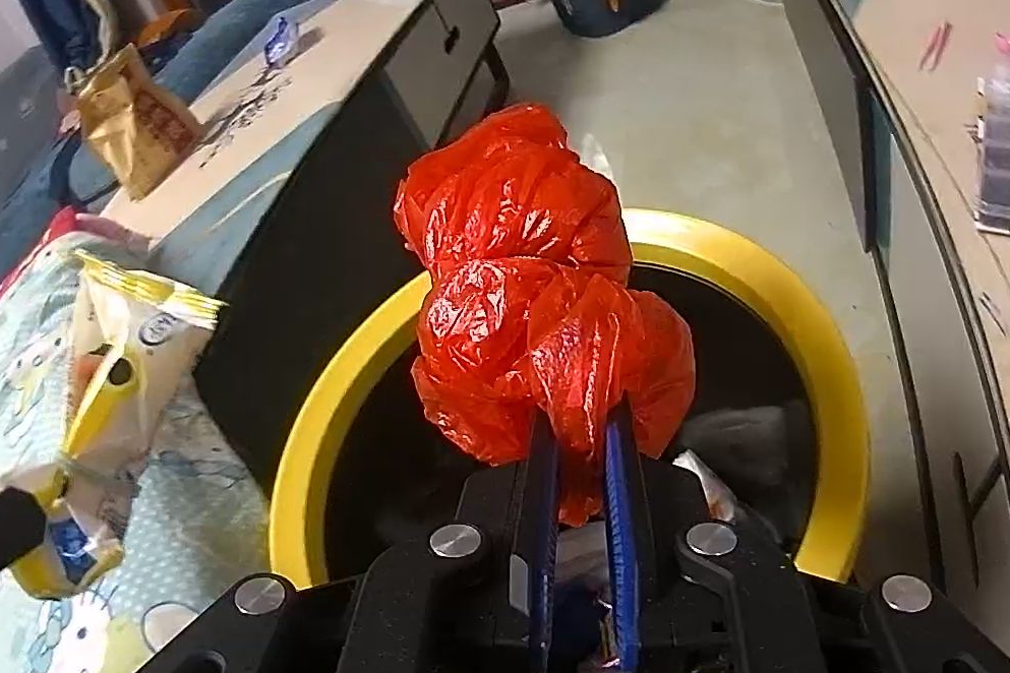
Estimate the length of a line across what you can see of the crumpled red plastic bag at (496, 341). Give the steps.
Actual size: about 5.4 cm
Edge pixels: (414, 384), (630, 271)
Apparent size = sqrt((630 - 414)^2 + (384 - 271)^2) = 244 px
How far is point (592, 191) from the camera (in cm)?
14.5
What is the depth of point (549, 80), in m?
1.568
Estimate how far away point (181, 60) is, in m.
1.620
